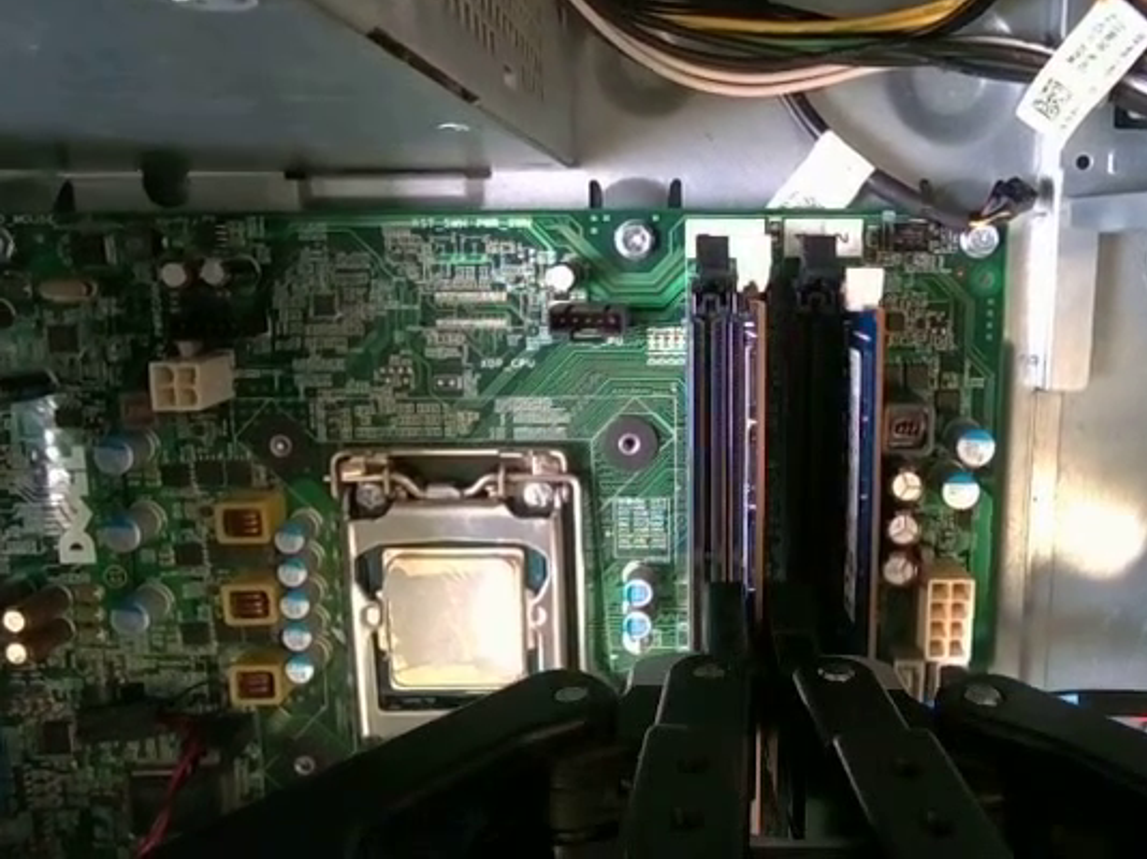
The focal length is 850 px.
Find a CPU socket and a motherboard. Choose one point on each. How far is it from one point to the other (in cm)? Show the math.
CPU socket: pixel (465, 563), depth ≈ 18.1 cm
Motherboard: pixel (351, 471), depth ≈ 17.8 cm
Offset across the image ≈ 3.1 cm
Depth offset = 18.1 - 17.8 = 0.3 cm
Total distance = √(offset across the image² + depth offset²) = √(3.1² + 0.3²) = 3.1 cm
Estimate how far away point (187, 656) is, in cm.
18.7
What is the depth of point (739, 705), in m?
0.10
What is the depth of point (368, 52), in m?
0.06
